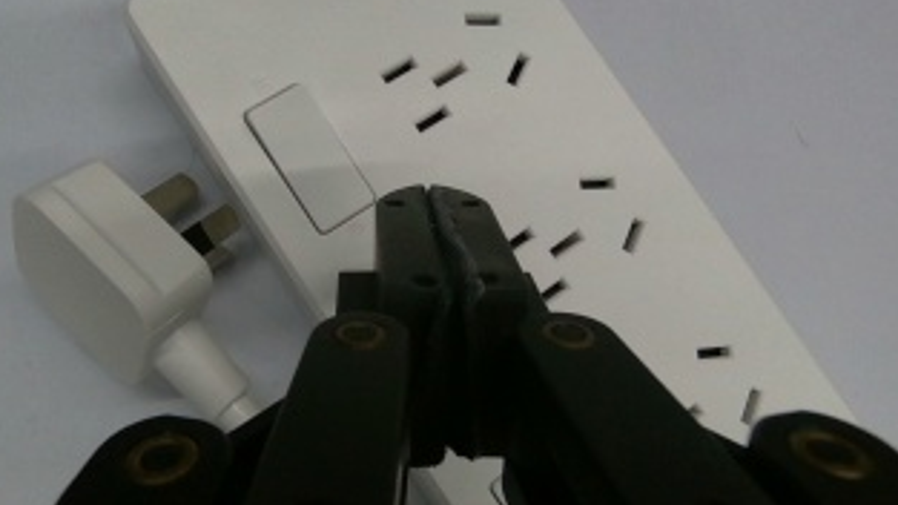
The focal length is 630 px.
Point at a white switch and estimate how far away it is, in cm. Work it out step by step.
Pixel: (288, 124)
Endpoints: (272, 98), (349, 216)
Apparent size = √((349 - 272)² + (216 - 98)²) = 141 px
Actual size ≈ 2.9 cm
Depth = focal length × actual size / apparent size = 630 × 2.9 / 141 = 13.0 cm
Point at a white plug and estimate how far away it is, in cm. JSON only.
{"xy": [116, 271], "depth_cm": 10.5}
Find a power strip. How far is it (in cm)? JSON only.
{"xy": [374, 58], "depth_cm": 13.3}
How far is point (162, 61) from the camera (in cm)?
12.6
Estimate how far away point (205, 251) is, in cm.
12.7
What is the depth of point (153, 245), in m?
0.111
